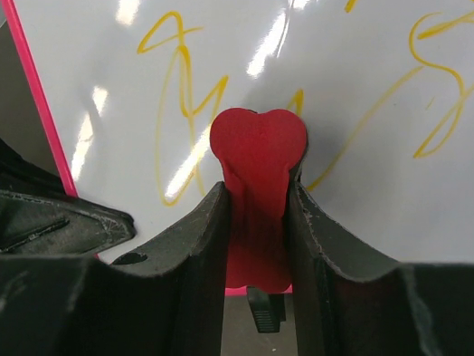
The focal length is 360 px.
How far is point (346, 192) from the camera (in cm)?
19.4
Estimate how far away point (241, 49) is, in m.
0.185
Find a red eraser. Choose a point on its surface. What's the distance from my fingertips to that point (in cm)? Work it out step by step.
Where the fingertips would meet: pixel (260, 189), depth ≈ 14.9 cm
Red eraser: pixel (258, 148), depth ≈ 13.4 cm
Forward = object depth - fingertip depth = 13.4 - 14.9 = -1.5 cm
Right of the fingertips ≈ -0.1 cm
Down from the fingertips ≈ -1.8 cm
Distance = √(forward² + right² + down²) = √((-1.5)² + (-0.1)² + (-1.8)²) = 2.3 cm
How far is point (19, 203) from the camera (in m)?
0.189
